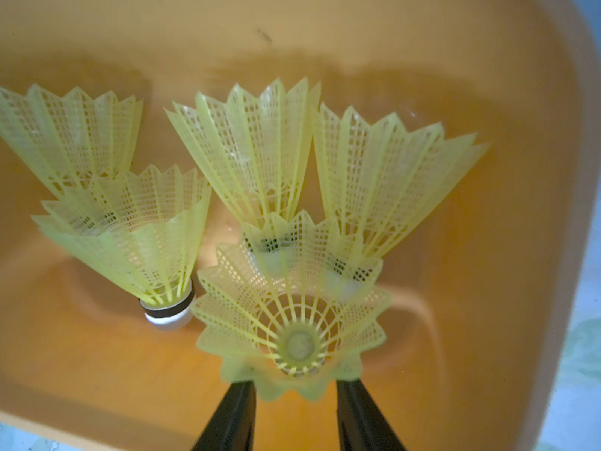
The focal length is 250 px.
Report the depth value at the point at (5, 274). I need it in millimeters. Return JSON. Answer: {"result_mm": 127}
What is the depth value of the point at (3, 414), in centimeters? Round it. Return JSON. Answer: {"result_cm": 10}
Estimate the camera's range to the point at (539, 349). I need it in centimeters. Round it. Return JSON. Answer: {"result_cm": 7}
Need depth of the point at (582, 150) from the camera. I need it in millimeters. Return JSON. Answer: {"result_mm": 65}
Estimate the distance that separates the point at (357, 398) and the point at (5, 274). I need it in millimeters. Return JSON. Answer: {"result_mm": 184}
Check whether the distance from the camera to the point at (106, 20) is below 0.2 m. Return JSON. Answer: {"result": true}
